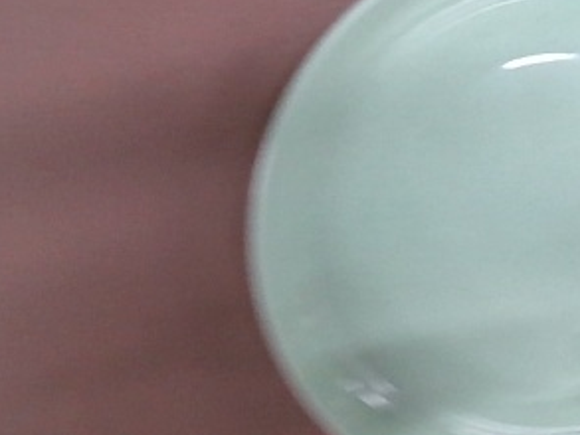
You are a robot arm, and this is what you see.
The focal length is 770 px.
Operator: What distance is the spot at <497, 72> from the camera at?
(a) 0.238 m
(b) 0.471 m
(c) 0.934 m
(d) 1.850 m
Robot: a
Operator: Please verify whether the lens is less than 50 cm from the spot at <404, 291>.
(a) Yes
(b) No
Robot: a
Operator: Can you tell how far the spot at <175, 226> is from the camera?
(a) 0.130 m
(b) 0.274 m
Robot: b
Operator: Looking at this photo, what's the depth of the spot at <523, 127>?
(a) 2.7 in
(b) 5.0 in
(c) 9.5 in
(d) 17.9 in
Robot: c
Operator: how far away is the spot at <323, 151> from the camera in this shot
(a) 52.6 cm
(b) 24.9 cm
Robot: b
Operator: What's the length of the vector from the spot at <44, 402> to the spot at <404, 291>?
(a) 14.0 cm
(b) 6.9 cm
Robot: a
